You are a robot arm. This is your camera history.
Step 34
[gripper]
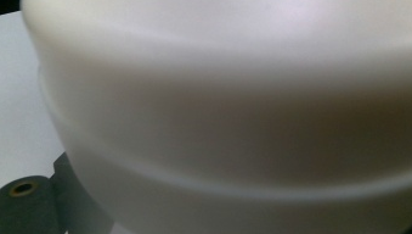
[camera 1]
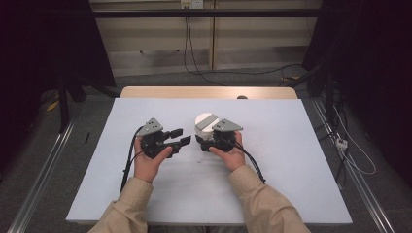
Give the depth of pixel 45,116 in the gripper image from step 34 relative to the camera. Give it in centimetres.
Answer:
18.9 cm or so.
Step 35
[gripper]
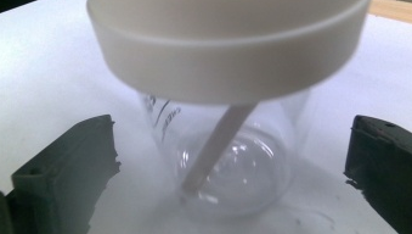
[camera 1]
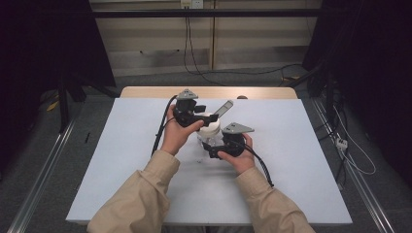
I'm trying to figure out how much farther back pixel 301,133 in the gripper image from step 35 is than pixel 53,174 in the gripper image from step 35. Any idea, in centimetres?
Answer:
About 10.2 cm.
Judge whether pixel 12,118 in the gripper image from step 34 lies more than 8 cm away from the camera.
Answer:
Yes.
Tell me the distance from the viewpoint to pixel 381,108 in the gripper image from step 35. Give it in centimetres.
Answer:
The camera is 17.2 cm from pixel 381,108 in the gripper image from step 35.
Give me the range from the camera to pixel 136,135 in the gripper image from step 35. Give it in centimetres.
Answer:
About 17.5 cm from the camera.
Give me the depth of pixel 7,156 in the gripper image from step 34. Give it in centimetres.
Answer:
I'd estimate 16.0 cm.
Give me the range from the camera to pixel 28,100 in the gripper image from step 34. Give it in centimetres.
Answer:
It's about 20.2 cm away.
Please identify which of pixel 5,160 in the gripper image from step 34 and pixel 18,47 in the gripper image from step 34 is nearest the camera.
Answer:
That's pixel 5,160 in the gripper image from step 34.
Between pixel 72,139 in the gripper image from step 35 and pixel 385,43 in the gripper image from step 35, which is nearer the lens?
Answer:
Pixel 72,139 in the gripper image from step 35 is the nearer one.
